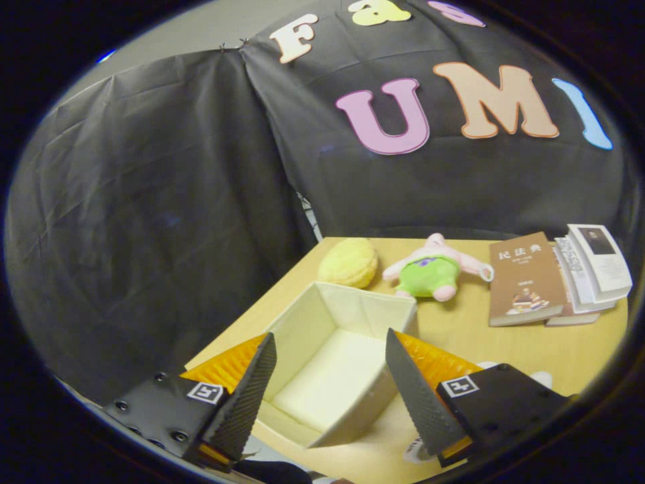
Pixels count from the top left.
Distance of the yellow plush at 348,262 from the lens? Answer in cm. Close to 54.7 centimeters.
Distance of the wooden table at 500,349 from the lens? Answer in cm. Close to 25.0 centimeters.
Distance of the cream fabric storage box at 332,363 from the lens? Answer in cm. Close to 36.6 centimeters.
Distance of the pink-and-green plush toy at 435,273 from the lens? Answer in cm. Close to 39.0 centimeters.
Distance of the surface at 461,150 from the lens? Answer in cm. Close to 53.8 centimeters.
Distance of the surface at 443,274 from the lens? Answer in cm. Close to 38.1 centimeters.
